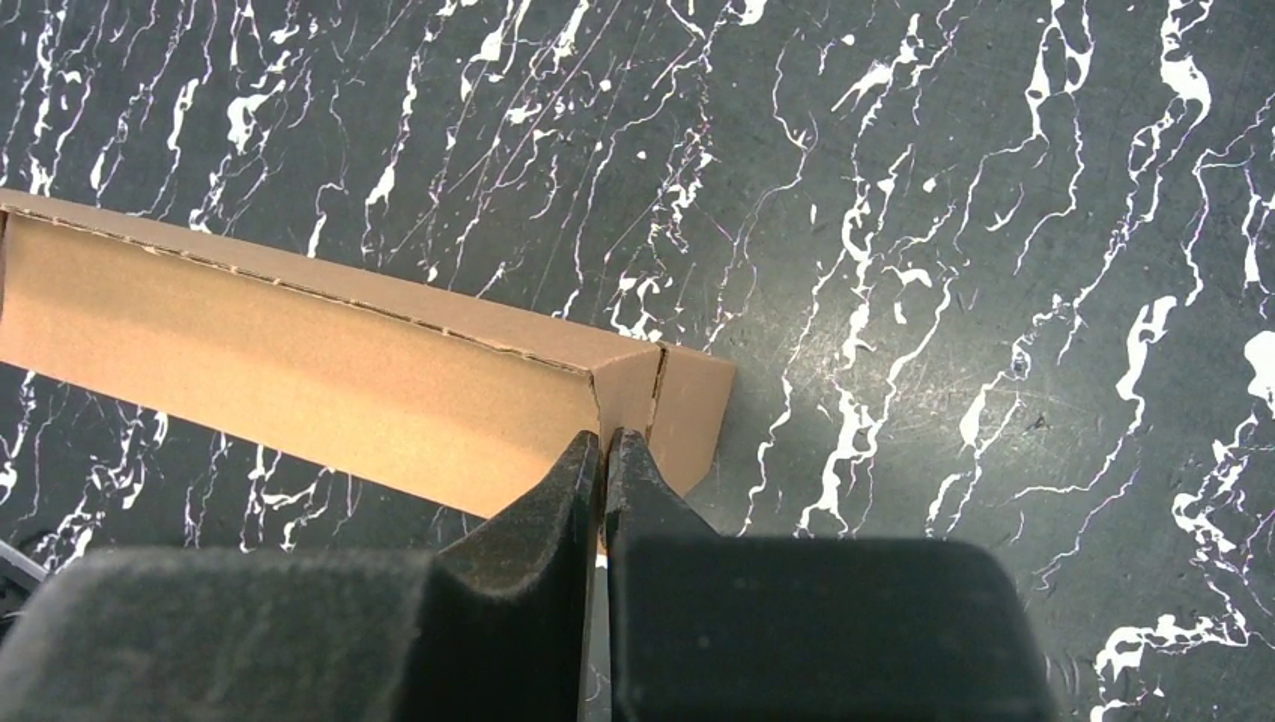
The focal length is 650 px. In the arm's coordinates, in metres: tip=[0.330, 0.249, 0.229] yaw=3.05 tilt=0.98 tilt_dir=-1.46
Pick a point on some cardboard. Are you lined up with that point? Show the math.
Cardboard: at (405, 382)
Going straight down, the gripper lands at: (680, 436)
Gap right in the picture ≈ -0.073 m
Gap up in the picture ≈ 0.017 m
Picture right, in the arm's axes = (cos(yaw), sin(yaw)) = (cos(3.05), sin(3.05)) = (-0.996, 0.091)
Picture up, in the arm's axes = (-sin(yaw), cos(yaw)) = (-0.091, -0.996)
Move = gap right * picture right + gap up * picture up = -0.073 * (-0.996, 0.091) + 0.017 * (-0.091, -0.996) = (0.071, -0.024) m
Target = tip + move = (0.330, 0.249) + (0.071, -0.024) = (0.401, 0.225) m
Distance to move = sqrt(0.071^2 + (-0.024)^2) = 0.075 m
Lined up (within 0.02 m)? 0.075 >= 0.02, so no
